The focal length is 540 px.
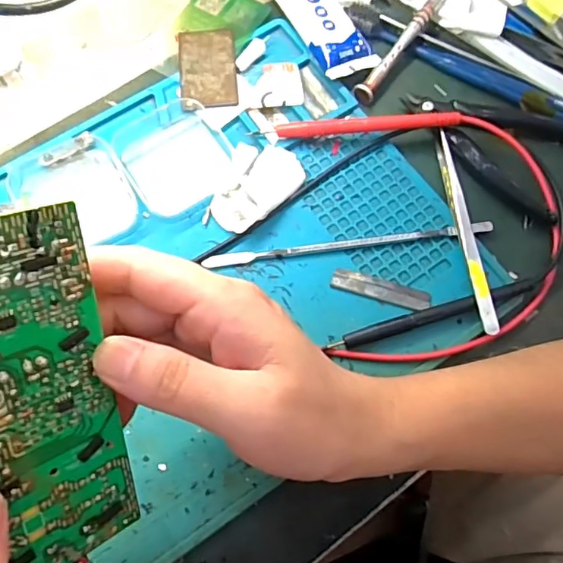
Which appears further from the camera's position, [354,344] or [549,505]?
[549,505]

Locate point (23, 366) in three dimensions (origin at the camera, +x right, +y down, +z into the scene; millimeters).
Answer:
(-84, 28, 174)

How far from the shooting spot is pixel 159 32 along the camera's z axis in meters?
0.374

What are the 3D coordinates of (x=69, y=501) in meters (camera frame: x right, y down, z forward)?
(-0.078, 0.081, 0.196)

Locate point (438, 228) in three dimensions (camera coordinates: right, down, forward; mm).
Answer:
(95, -32, 323)

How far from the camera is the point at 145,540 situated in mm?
267

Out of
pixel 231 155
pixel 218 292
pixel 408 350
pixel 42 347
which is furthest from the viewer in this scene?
pixel 231 155

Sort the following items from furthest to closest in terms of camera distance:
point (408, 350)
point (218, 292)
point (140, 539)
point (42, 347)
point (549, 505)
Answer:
1. point (549, 505)
2. point (408, 350)
3. point (140, 539)
4. point (218, 292)
5. point (42, 347)

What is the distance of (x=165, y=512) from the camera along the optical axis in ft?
0.890

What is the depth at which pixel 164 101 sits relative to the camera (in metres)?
0.347

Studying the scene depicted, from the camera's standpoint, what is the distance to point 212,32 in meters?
0.361

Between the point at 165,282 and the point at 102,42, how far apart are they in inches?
10.11

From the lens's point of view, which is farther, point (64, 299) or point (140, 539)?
point (140, 539)

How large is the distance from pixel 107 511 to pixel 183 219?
17.2 cm

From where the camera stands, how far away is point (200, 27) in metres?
0.367

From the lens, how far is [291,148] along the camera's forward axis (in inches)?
13.35

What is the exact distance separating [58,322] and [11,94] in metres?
0.251

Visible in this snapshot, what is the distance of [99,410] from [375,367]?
0.154m

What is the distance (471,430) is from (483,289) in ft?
0.319

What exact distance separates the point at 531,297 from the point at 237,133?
202mm

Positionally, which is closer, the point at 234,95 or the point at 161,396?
the point at 161,396

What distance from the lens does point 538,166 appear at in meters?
0.327

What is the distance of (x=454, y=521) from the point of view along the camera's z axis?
1.836 ft
